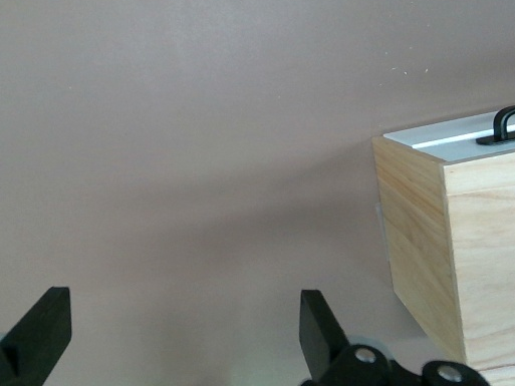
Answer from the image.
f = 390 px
the handle at (500, 124) side relative to gripper (left/right) ... Right
the handle at (500, 124) z distance from camera ... 42.9cm
